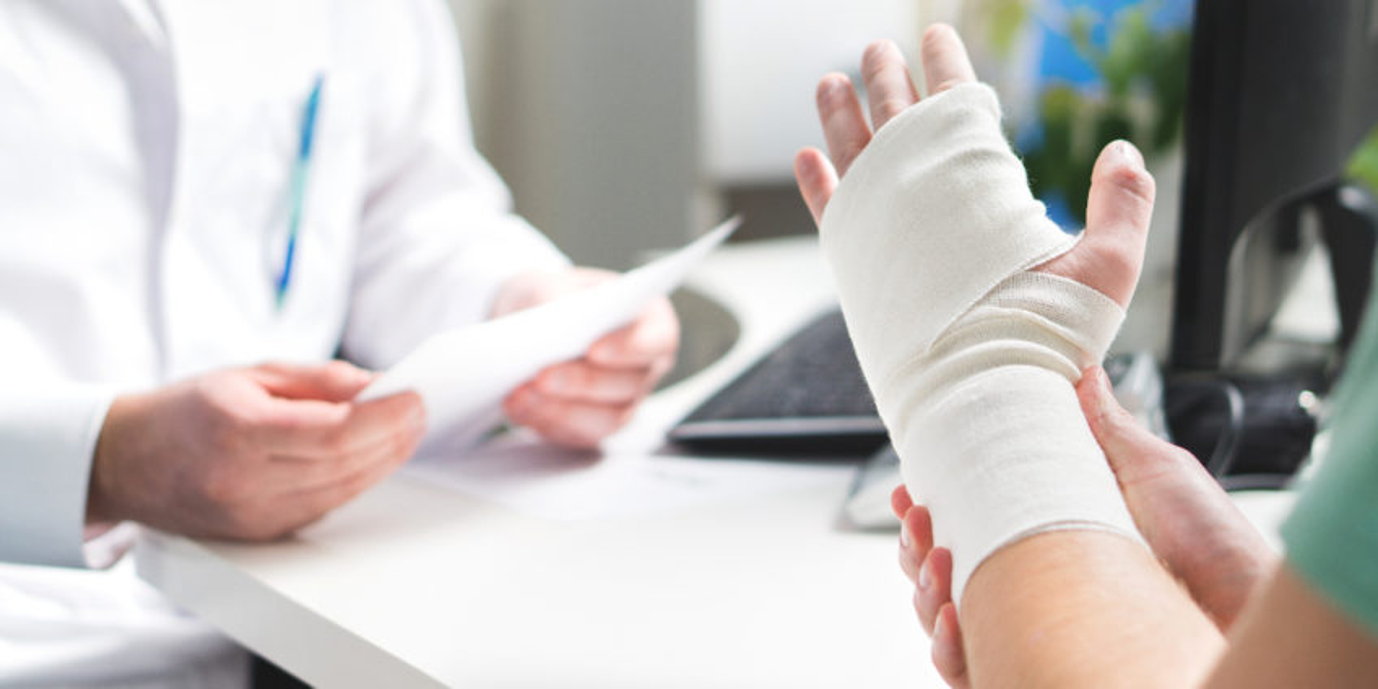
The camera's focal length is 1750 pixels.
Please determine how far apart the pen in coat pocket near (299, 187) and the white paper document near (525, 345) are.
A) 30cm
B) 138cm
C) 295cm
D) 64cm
A
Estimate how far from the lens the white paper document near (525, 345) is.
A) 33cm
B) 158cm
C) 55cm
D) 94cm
D
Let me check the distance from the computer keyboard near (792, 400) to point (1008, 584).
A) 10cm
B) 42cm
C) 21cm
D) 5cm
B
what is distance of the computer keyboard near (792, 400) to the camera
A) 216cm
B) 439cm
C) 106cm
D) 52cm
C
